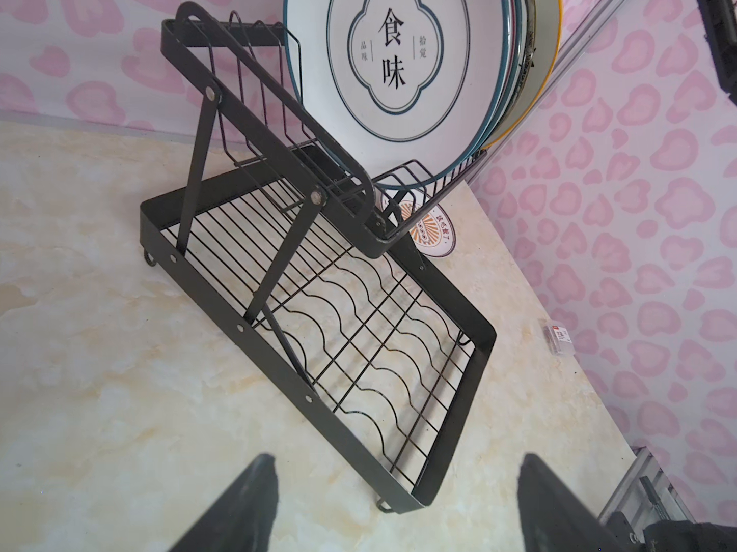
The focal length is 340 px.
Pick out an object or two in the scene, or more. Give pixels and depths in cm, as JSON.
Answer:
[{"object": "dish rack", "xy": [275, 364], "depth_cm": 35.2}]

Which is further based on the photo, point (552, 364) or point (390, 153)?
point (552, 364)

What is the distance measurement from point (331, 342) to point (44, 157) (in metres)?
0.380

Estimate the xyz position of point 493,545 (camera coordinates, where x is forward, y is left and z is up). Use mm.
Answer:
(412, -157, -315)

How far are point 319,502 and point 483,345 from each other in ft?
1.048

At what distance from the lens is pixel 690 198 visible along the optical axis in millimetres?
588

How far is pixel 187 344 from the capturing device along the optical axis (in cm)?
37.9

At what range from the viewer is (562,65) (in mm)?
719

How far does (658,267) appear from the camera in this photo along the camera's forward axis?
24.99 inches

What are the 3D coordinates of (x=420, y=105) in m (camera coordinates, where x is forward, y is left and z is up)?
(0.282, -0.044, 0.133)

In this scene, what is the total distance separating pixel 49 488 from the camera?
11.07 inches

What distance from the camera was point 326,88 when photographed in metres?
0.325

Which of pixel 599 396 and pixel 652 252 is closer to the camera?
pixel 652 252

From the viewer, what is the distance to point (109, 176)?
443 mm

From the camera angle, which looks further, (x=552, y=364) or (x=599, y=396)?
(x=599, y=396)

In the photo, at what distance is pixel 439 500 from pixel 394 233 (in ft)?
1.129

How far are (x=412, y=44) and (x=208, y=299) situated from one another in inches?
11.47

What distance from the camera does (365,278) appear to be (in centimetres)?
52.4
